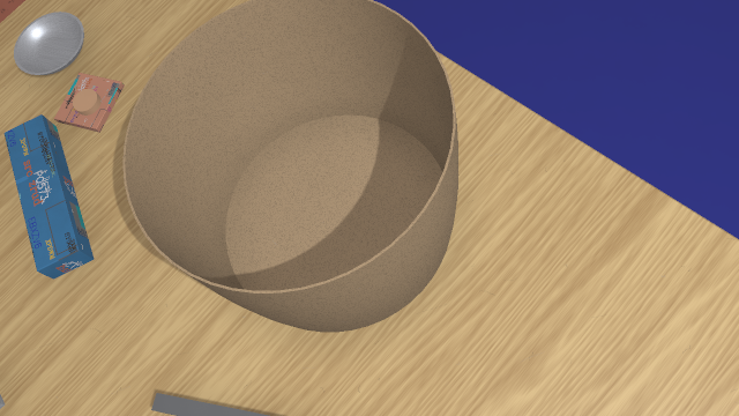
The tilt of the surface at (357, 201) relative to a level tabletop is 0 degrees.
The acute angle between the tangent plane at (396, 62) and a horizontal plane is 87 degrees.
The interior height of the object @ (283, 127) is 0.18 m.
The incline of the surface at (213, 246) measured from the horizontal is 83 degrees.
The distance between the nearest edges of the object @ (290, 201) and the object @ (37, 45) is 0.26 m.
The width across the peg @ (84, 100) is 0.03 m.
